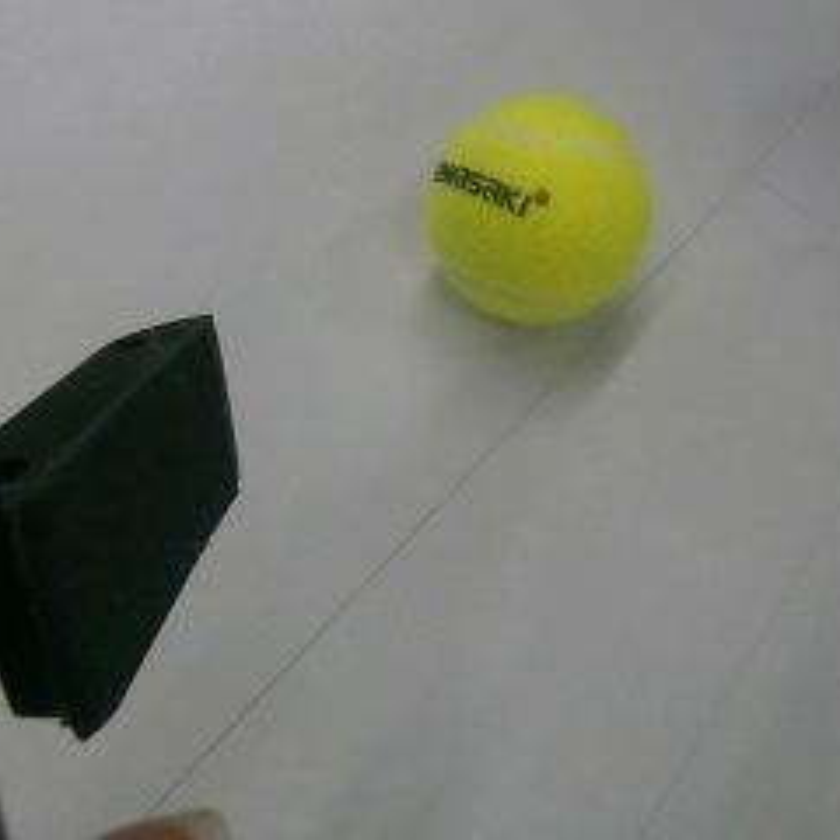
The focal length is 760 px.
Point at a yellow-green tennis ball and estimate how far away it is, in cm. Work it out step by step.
Location: (537, 201)
Edge pixels: (537, 96), (537, 323)
Size in the image = 323 − 96 = 227 px
True size ≈ 6.3 cm
Depth = focal length × true size ÷ size in the image = 760 × 6.3 ÷ 227 = 21.1 cm
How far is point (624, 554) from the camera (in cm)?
21.7
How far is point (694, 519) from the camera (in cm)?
22.5
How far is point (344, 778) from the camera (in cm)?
17.9
